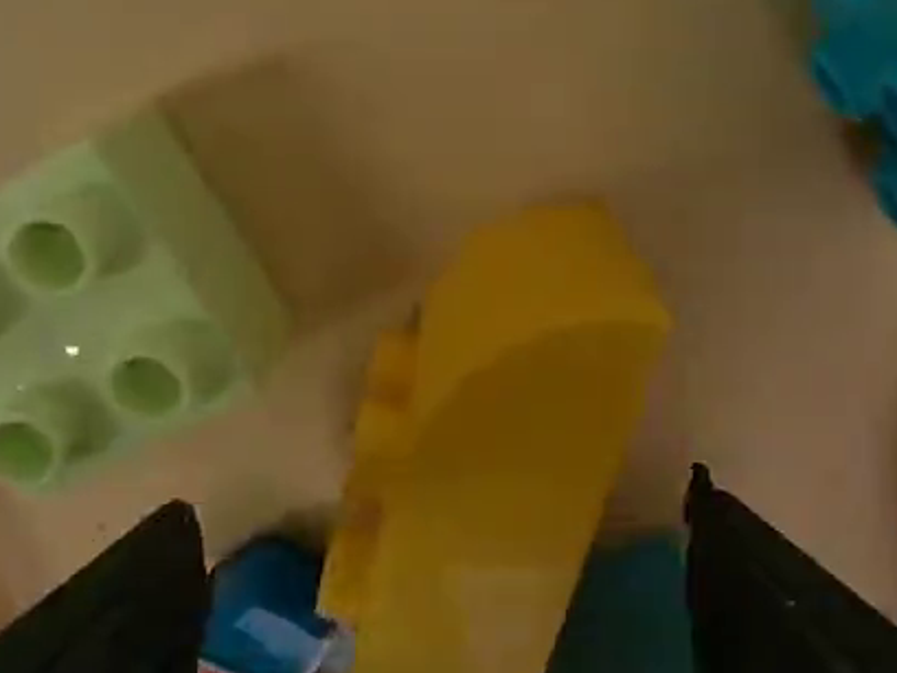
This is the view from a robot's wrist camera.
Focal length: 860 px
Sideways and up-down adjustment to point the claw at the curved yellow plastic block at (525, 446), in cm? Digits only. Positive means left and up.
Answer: (-0.7, 1.9)
